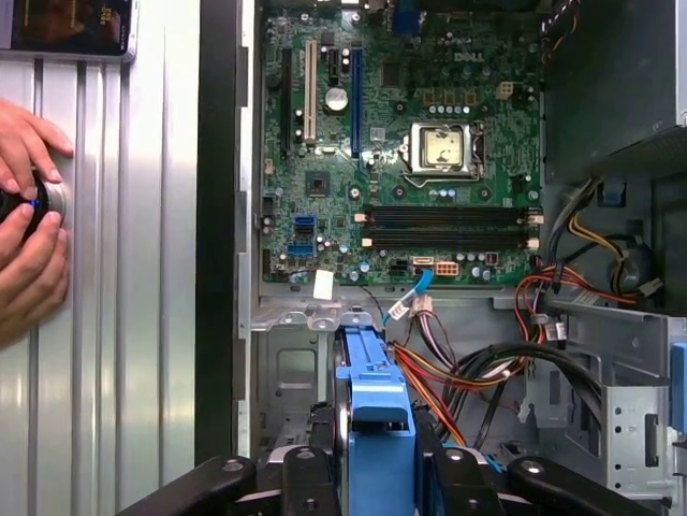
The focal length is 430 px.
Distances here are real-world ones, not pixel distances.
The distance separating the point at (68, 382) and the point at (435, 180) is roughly 382 millimetres.
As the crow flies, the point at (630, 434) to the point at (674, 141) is 179 millimetres.
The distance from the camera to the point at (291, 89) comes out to 375 millimetres.
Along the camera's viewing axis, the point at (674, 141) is 261 millimetres out.
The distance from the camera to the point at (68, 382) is 388 millimetres.
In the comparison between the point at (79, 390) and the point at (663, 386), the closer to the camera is the point at (663, 386).
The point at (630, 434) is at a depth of 228 millimetres.
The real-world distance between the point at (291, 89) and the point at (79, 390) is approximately 336 millimetres.
